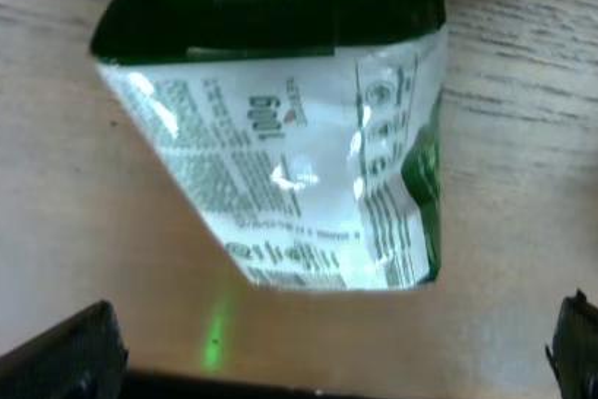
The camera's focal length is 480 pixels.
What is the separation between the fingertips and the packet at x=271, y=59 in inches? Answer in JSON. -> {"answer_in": 2.2}
